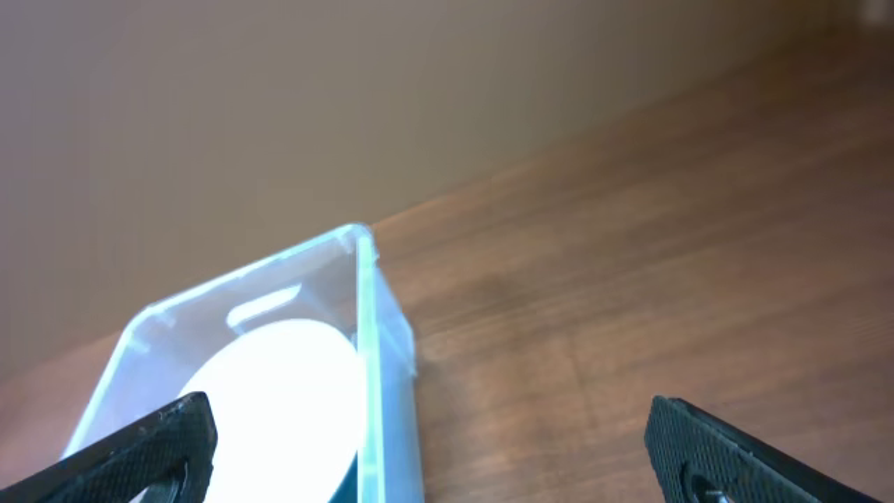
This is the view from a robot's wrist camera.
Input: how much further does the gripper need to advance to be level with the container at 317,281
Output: 32.8 cm
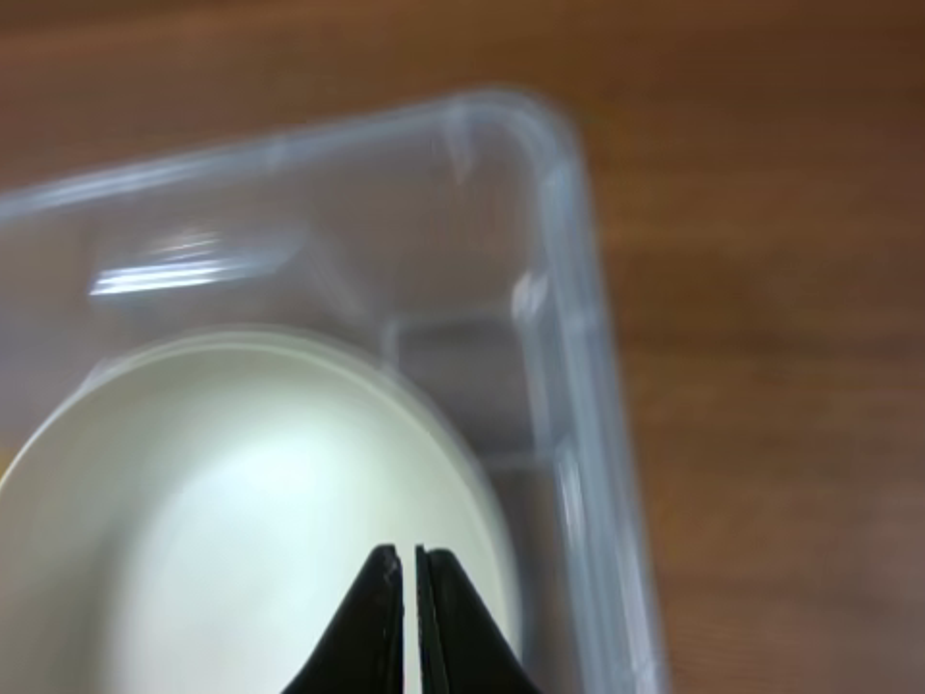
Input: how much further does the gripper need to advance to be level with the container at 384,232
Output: 25.3 cm
